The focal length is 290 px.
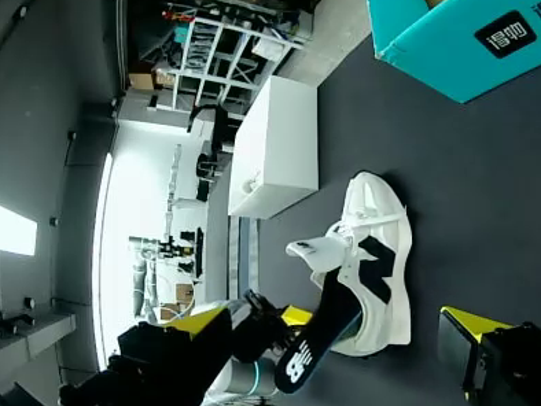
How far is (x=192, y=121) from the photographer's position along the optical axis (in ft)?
12.63

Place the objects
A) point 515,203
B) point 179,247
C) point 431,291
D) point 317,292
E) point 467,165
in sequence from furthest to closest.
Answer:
point 179,247 → point 317,292 → point 431,291 → point 467,165 → point 515,203

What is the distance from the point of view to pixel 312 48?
294.3 centimetres

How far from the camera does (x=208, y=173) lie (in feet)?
12.60

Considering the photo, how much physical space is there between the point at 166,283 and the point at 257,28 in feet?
12.74

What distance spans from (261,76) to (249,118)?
368.1 cm

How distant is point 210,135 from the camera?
3.85m

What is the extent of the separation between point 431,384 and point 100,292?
17.145 feet

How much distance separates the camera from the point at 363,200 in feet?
1.38

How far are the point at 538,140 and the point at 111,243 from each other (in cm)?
527.8

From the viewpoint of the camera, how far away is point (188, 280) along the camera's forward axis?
443.9 centimetres

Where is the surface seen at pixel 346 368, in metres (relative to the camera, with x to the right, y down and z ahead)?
(0.137, 0.334, 0.497)

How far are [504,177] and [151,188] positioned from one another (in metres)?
5.07

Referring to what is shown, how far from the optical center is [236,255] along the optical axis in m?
1.47

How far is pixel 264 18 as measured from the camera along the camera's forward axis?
2.98m

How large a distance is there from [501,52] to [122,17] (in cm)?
465.1

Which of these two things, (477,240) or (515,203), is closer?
(515,203)

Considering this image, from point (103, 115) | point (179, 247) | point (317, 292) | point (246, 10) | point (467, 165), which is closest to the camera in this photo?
point (467, 165)

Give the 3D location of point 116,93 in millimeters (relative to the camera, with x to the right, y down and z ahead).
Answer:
(-3018, -1988, 4612)

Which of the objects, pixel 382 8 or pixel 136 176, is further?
pixel 136 176

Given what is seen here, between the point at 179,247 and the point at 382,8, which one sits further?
the point at 179,247

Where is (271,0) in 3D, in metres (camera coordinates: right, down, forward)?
(-0.143, -2.551, 3.022)

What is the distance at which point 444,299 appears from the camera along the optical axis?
12.35 inches
